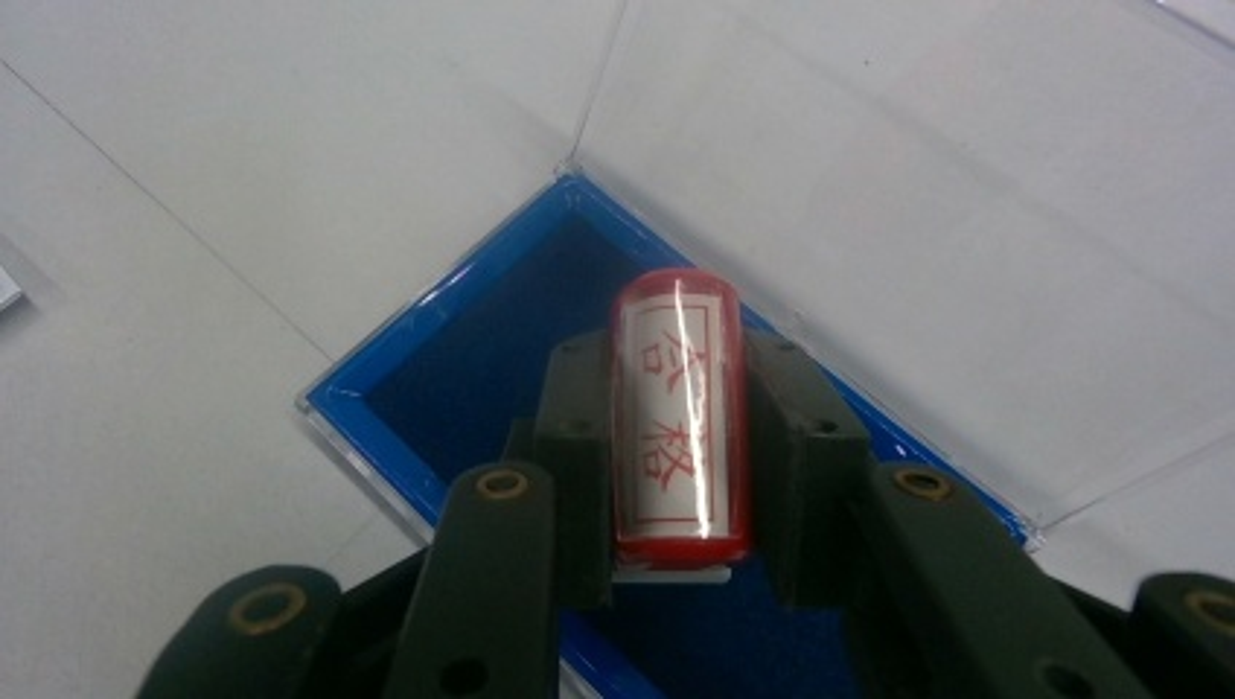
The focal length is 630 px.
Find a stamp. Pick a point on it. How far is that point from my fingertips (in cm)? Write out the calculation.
Where the fingertips would meet: at (665, 397), depth ≈ 11.2 cm
Stamp: at (683, 423), depth ≈ 9.0 cm
Forward = object depth - fingertip depth = 9.0 - 11.2 = -2.2 cm
Right of the fingertips ≈ 0.1 cm
Down from the fingertips ≈ 0.2 cm
Straight-line distance = √(forward² + right² + down²) = √((-2.2)² + 0.1² + 0.2²) = 2.2 cm
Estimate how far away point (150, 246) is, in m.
0.160
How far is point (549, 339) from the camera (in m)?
0.143
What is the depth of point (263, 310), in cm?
15.6
